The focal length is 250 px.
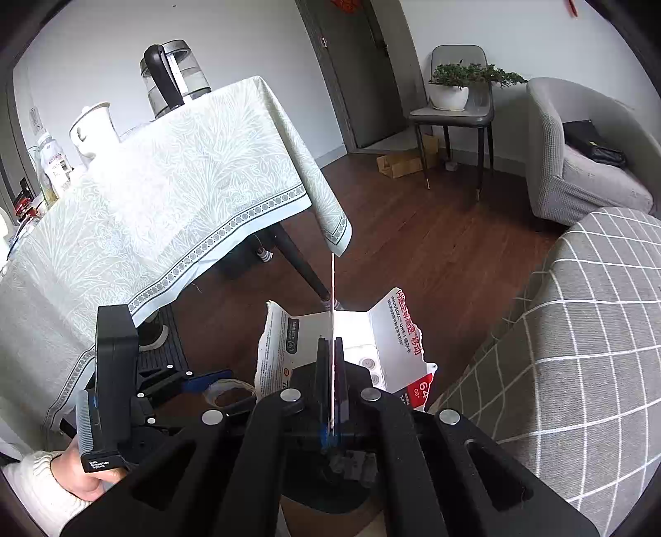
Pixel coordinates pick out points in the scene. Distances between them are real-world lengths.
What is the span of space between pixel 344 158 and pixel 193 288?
1.615 m

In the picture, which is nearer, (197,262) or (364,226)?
(197,262)

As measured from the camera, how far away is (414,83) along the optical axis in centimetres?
189.8

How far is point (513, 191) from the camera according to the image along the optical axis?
3.433 feet

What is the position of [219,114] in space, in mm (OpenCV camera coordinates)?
(-185, -275, 330)

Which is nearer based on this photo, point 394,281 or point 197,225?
point 197,225

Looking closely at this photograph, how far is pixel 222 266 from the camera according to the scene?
110.6 centimetres

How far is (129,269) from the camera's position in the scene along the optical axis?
331 mm

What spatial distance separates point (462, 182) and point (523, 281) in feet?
2.589

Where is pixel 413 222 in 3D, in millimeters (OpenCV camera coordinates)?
(380, -255, 1090)

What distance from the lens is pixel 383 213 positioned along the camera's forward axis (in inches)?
47.44

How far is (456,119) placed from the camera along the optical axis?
877mm

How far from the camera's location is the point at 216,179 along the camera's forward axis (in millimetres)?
384

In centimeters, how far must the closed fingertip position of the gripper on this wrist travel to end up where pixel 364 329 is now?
2.6

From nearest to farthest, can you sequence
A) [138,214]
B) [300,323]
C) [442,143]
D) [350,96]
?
[300,323], [138,214], [442,143], [350,96]

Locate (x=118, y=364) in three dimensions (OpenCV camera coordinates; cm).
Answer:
(-12.0, 4.9, 10.1)

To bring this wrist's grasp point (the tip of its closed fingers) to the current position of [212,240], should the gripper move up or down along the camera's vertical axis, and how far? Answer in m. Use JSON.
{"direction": "up", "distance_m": 0.105}

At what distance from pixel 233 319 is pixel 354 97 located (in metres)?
2.079

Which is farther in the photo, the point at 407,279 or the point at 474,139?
the point at 474,139

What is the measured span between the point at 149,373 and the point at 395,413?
246 millimetres

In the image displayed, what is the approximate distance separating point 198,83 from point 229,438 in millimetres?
633

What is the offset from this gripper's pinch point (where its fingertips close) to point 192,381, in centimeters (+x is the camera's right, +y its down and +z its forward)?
(-13.5, 6.4, 7.8)

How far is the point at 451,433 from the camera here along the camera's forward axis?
58mm

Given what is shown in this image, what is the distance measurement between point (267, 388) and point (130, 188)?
379 mm

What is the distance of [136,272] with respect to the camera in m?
0.338

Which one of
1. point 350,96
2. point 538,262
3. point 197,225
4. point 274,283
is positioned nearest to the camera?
point 197,225

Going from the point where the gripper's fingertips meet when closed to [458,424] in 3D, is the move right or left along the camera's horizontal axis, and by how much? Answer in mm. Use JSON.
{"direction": "right", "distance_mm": 39}
